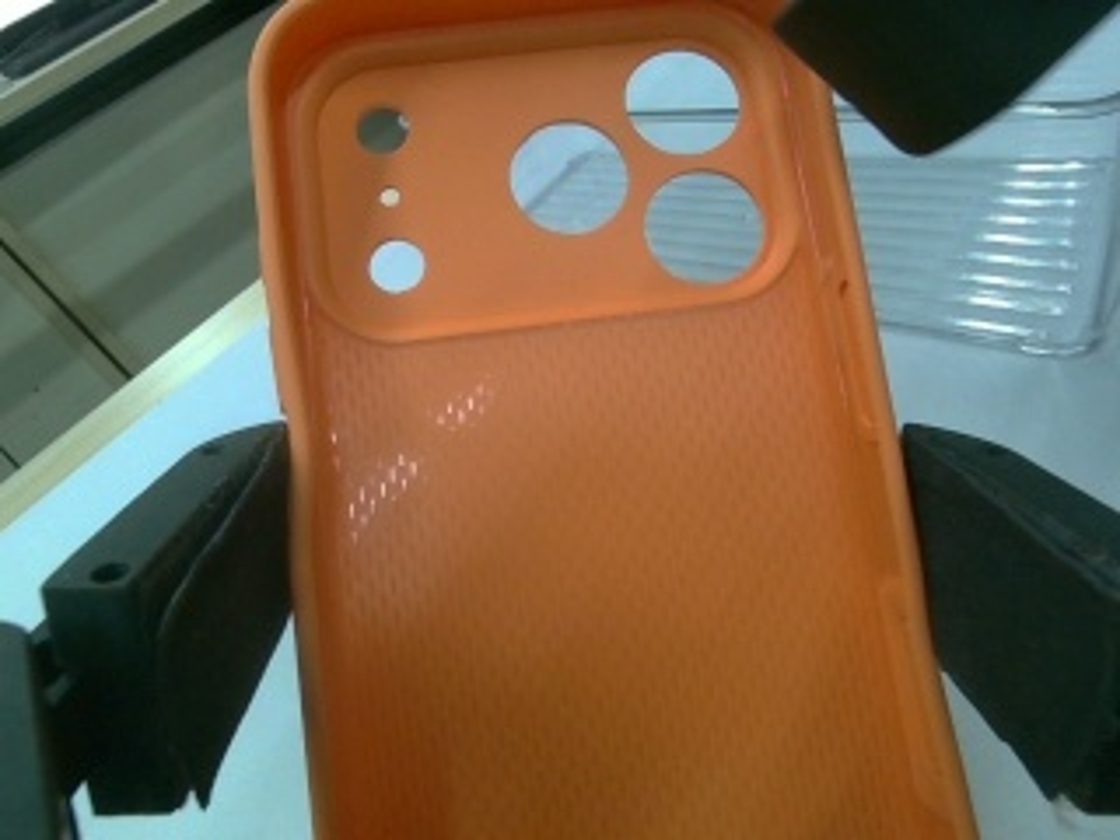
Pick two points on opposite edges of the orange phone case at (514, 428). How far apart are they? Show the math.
Actual span ~ 6.8 cm
Edge pixels: (294, 449), (883, 395)
Span in pixels = sqrt((883 - 294)**2 + (449 - 395)**2) = 591 px
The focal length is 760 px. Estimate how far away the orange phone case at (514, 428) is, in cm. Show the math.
Distance from the camera = focal length * actual span / span in pixels = 760 * 6.8 / 591 = 8.7 cm
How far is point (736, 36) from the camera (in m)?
0.097
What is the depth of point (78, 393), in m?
1.379
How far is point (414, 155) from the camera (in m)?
0.097
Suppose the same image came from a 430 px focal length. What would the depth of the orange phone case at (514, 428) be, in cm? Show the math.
Distance from the camera = focal length * actual span / span in pixels = 430 * 6.8 / 591 = 4.9 cm
